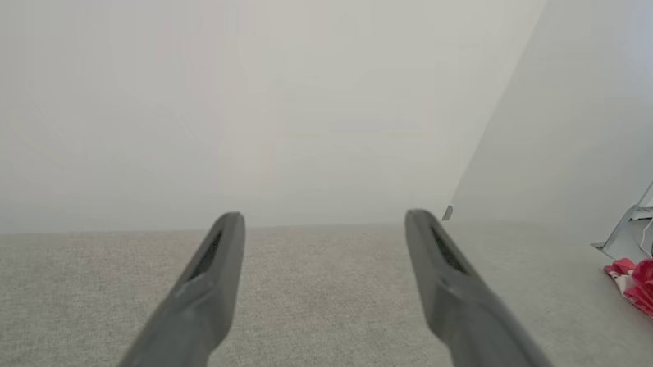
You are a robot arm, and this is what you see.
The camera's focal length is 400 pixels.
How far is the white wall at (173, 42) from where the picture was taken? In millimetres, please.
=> 387 millimetres, roughly.
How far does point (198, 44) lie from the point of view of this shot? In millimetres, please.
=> 399 millimetres or so.
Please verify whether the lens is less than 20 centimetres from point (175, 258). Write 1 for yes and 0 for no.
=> 0
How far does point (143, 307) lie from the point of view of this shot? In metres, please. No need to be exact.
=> I'd estimate 0.26 metres.
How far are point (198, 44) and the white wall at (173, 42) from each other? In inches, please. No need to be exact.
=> Looks like 1 inch.
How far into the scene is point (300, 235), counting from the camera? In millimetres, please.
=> Depth: 379 millimetres.
